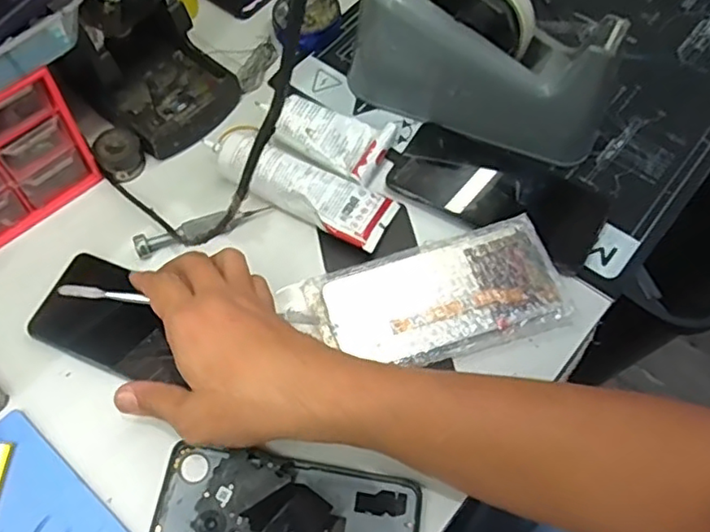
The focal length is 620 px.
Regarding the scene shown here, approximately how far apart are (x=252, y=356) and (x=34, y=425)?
0.602 ft

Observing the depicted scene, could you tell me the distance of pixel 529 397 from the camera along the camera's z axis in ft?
1.123

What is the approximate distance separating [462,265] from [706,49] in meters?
0.329

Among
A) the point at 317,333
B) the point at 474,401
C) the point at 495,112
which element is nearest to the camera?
the point at 474,401

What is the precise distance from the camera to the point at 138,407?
36.8cm

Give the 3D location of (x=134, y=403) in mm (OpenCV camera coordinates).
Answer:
(-138, 86, 368)

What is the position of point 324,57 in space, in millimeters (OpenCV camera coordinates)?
(-32, -186, 576)

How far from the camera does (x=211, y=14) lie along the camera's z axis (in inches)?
23.69

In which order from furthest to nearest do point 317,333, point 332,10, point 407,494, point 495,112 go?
point 332,10 → point 495,112 → point 317,333 → point 407,494

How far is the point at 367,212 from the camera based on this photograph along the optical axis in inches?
18.65

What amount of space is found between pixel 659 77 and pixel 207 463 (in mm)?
494

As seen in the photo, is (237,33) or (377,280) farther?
(237,33)

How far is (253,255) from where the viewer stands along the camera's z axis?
485 mm

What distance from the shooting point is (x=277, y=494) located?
372 mm

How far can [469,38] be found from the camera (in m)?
0.480

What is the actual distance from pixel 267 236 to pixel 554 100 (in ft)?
0.767

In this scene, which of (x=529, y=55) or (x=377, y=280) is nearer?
(x=377, y=280)

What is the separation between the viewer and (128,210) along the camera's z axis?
477 mm

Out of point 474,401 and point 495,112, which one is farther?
point 495,112

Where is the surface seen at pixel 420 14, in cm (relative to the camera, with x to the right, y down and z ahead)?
(4.4, -18.4, 48.1)

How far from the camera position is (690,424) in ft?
1.094

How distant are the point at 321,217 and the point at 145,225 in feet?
0.449

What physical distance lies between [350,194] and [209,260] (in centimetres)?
13.3
